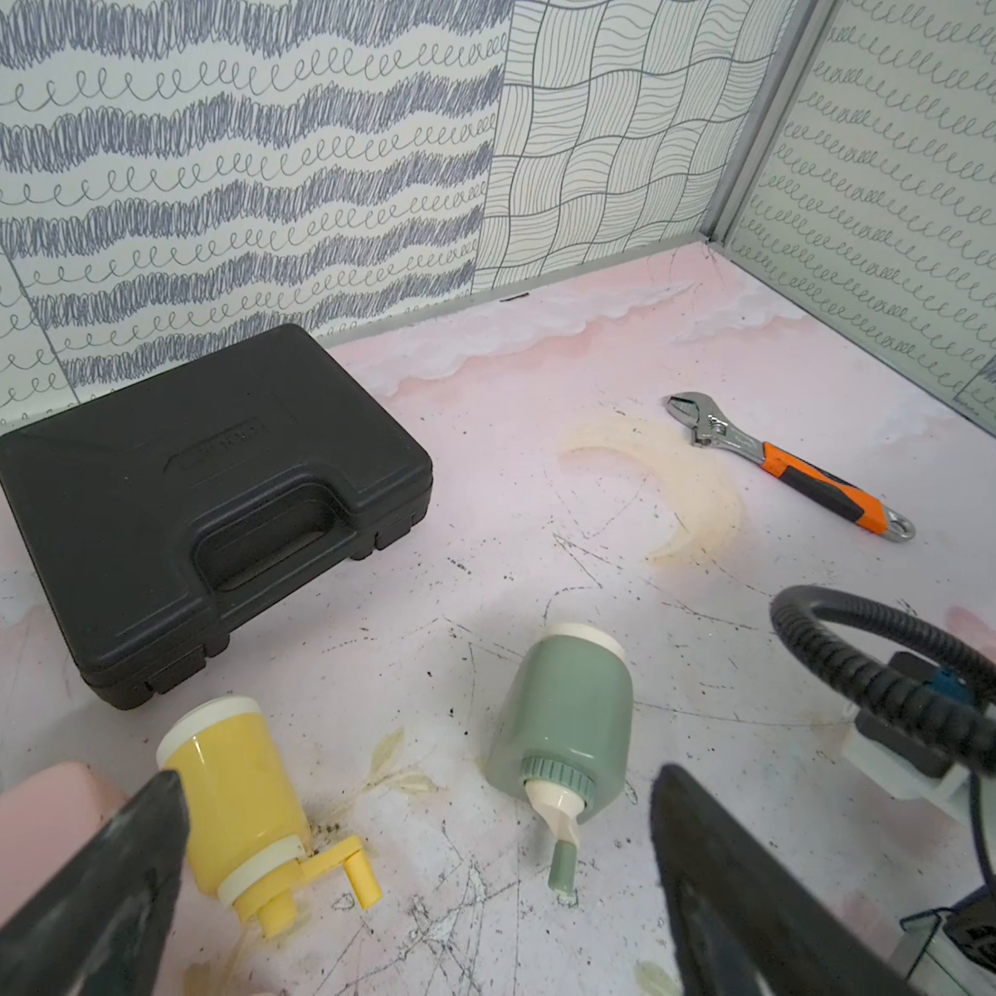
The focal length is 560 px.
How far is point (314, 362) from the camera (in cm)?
42.3
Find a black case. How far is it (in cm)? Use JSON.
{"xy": [212, 509], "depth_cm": 33.4}
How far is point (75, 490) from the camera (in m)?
0.337
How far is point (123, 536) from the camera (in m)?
0.319
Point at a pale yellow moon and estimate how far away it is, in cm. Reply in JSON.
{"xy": [716, 496], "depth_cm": 45.4}
